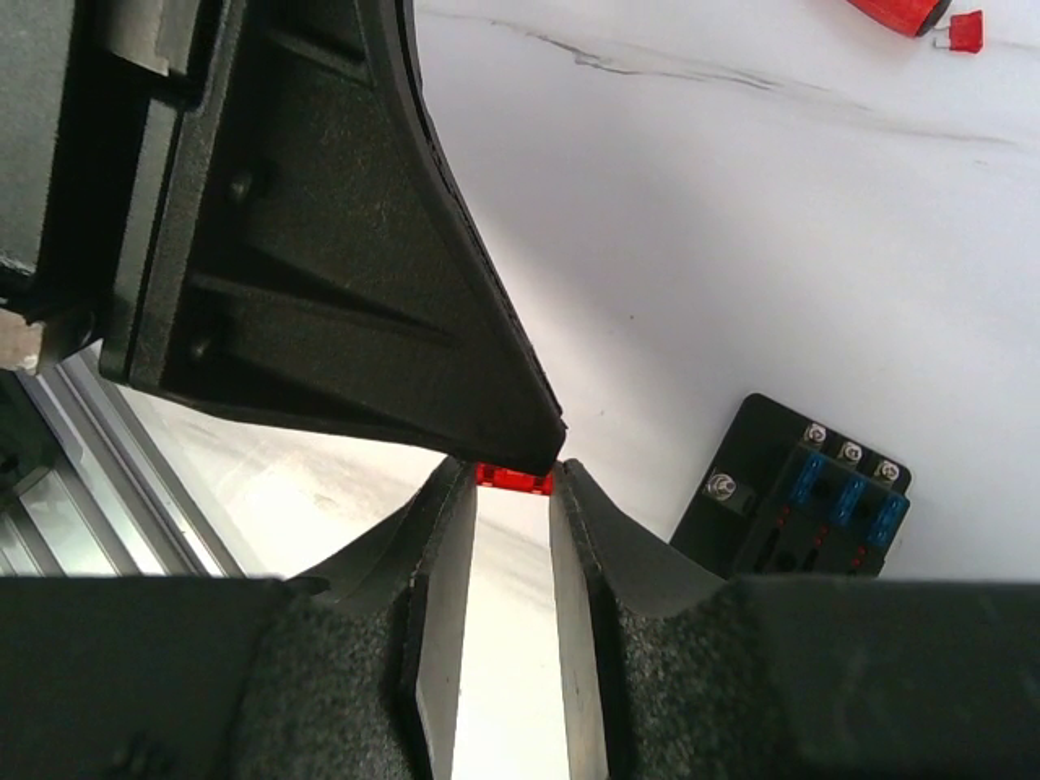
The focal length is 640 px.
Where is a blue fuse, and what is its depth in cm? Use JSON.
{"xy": [883, 532], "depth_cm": 22.6}
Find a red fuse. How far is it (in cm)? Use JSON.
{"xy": [489, 475], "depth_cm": 14.2}
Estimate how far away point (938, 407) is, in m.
0.258
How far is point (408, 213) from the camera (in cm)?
10.6
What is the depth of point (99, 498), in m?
0.295
